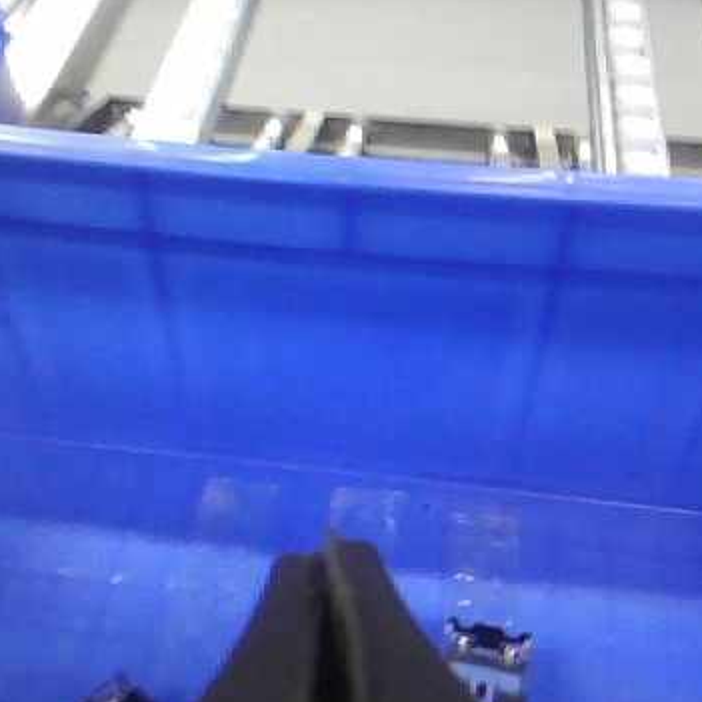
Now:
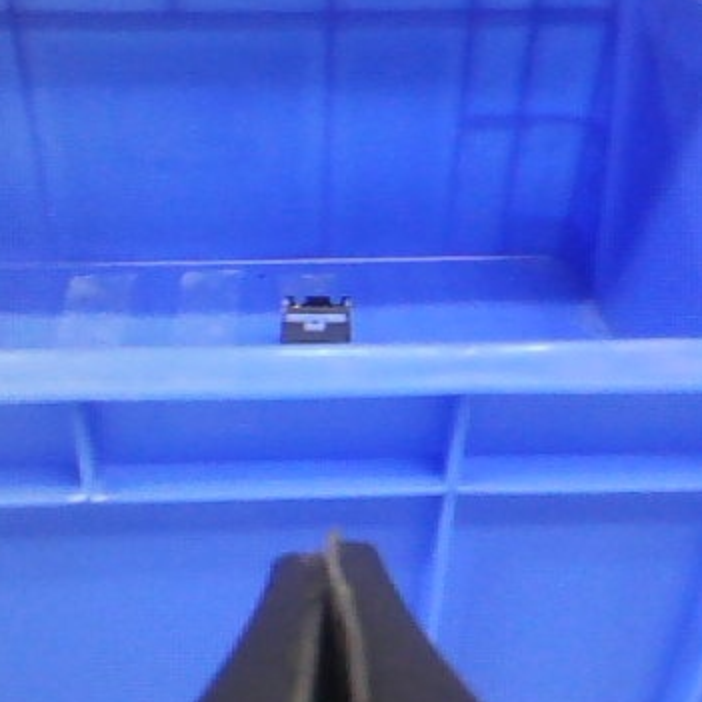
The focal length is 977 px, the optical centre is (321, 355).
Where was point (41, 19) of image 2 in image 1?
[185, 242]
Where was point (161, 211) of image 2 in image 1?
[316, 425]
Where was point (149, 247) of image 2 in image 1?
[299, 454]
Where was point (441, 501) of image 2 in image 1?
out of view
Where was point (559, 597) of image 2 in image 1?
out of view
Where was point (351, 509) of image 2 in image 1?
out of view
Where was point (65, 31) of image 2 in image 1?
[213, 256]
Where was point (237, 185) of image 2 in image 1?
[411, 414]
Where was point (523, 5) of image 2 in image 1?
out of view
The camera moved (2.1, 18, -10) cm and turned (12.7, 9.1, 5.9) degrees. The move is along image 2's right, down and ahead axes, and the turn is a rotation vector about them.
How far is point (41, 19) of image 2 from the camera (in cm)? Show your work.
Same point in image 1: (185, 242)
Lens distortion: small
With the camera's turn undone = (185, 242) rotated by (-12.7, -9.1, -5.9) degrees = (21, 483)
Disparity in y = 483 − 19 = 464 px
Pixels from centre = 483 − 355 = 128 px
Depth = (focal length × move down − pixels from centre × move ahead) ÷ disparity = (977 × 18 − 128 × (-10)) ÷ 464 = (17586 − (-1280)) ÷ 464 = 18866 ÷ 464 = 40.7 cm
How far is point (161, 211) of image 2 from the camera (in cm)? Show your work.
Same point in image 1: (316, 425)
Lens distortion: small
With the camera's turn undone = (316, 425) rotated by (-12.7, -9.1, -5.9) degrees = (175, 661)
Disparity in y = 661 − 211 = 450 px
Pixels from centre = 661 − 355 = 306 px
Depth = (focal length × move down − pixels from centre × move ahead) ÷ disparity = (977 × 18 − 306 × (-10)) ÷ 450 = (17586 − (-3060)) ÷ 450 = 20646 ÷ 450 = 45.9 cm
